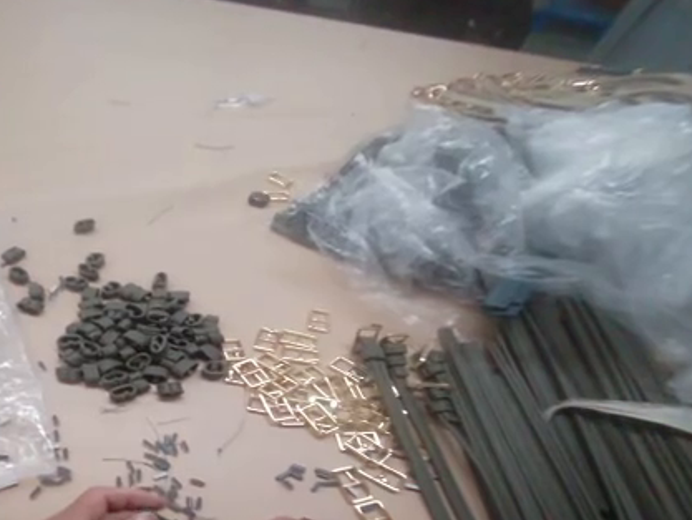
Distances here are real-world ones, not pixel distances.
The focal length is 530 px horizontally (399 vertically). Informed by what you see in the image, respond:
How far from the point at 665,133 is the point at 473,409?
28.3cm

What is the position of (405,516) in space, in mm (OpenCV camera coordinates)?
(44, 216, 327)

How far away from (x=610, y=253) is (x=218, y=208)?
33.9 cm

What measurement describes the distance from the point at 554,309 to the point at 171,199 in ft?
1.241

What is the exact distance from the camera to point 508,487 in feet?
1.209

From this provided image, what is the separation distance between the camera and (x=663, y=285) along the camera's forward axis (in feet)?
1.702

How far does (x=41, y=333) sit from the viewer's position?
35.1 cm

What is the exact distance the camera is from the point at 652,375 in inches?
18.23

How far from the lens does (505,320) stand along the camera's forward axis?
50.3 cm

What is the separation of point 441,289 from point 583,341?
0.398 feet

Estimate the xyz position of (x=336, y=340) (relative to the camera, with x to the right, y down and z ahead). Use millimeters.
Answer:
(-6, 86, 447)

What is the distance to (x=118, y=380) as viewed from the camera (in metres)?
0.331

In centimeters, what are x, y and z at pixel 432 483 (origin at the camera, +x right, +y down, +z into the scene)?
(6.2, 19.7, 35.3)

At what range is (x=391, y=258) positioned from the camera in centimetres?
50.3

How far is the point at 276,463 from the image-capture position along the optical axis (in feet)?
1.066

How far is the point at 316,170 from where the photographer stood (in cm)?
68.1
